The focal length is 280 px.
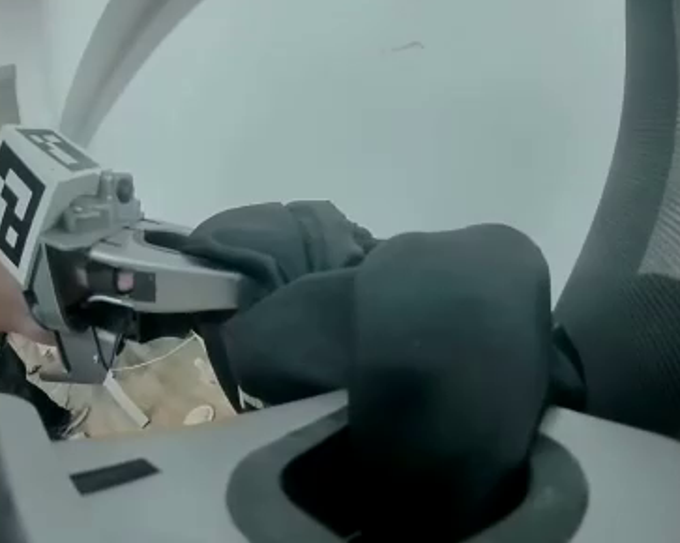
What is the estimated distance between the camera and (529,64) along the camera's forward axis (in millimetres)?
287

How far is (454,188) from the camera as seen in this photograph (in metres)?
0.459

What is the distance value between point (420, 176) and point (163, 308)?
0.450 metres

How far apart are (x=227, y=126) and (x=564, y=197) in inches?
30.81

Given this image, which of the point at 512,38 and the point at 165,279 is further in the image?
the point at 512,38

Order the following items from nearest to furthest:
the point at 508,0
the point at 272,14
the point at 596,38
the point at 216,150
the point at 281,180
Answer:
the point at 596,38 < the point at 508,0 < the point at 272,14 < the point at 281,180 < the point at 216,150

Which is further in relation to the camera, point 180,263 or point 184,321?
point 184,321

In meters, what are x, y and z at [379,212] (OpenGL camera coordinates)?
(0.078, 0.121, -0.572)

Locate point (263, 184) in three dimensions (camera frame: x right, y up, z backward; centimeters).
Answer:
(-20.0, 21.4, -71.2)

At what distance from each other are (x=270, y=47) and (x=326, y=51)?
0.147m

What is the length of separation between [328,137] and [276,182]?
0.653 feet

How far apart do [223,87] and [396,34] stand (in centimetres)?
46.3

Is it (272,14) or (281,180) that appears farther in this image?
(281,180)

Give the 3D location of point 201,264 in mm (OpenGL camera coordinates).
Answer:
(-85, 3, -176)

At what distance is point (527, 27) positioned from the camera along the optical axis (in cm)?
25.8

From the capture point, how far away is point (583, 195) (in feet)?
1.100

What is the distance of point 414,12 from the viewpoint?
13.20 inches

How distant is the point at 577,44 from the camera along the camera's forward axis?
0.751ft

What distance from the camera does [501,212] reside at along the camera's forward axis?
0.433 meters

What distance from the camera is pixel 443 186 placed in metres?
0.470

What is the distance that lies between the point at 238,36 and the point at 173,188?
24.07 inches

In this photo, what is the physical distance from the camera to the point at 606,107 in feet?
0.822

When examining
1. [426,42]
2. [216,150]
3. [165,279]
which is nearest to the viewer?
[165,279]
